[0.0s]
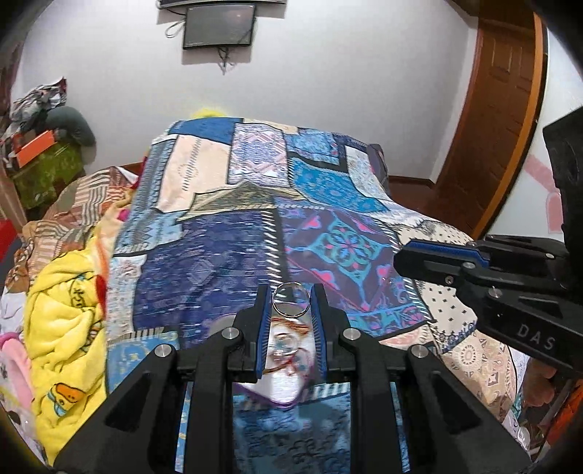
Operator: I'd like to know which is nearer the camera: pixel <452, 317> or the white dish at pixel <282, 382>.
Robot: The white dish at pixel <282, 382>
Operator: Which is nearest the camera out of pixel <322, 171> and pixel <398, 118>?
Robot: Pixel <322, 171>
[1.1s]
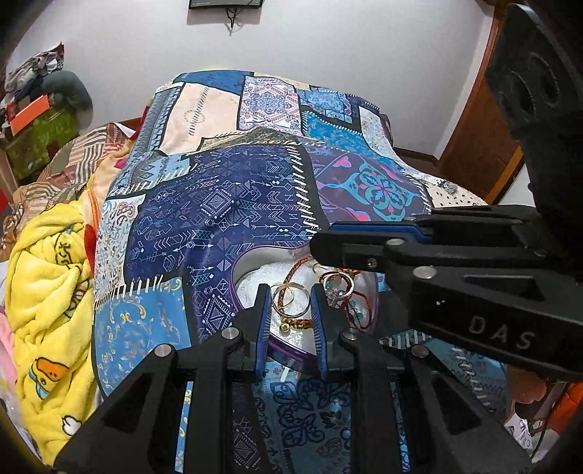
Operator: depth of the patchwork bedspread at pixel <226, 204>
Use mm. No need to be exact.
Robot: 201mm
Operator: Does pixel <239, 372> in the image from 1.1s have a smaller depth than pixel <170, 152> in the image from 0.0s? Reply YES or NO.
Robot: YES
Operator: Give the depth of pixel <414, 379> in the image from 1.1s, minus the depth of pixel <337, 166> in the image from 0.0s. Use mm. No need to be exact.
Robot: -664mm
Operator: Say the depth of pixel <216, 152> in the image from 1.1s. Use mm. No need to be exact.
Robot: 262mm
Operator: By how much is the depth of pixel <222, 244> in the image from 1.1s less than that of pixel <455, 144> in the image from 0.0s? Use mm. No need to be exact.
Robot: 1383mm
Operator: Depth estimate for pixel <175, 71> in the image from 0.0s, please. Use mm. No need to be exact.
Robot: 924mm
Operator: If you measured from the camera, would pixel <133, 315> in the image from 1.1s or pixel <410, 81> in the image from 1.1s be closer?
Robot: Pixel <133, 315> in the image from 1.1s
